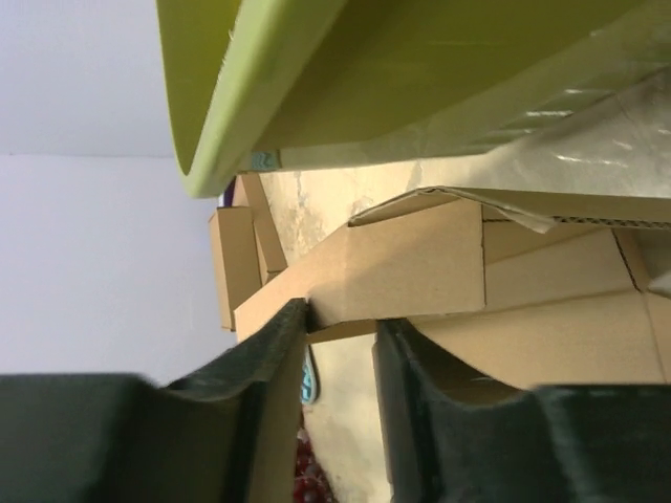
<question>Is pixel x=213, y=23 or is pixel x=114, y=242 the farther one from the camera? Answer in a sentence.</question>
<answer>Pixel x=114, y=242 is further.</answer>
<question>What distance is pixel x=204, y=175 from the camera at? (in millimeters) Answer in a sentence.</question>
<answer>It's 125 mm away.</answer>
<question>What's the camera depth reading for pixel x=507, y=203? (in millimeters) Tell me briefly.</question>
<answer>About 115 mm from the camera.</answer>
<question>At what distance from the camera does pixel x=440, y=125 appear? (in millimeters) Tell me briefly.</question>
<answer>Looks like 149 mm.</answer>
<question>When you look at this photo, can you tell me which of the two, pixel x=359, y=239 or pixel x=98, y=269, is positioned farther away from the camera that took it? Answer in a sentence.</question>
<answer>That's pixel x=98, y=269.</answer>
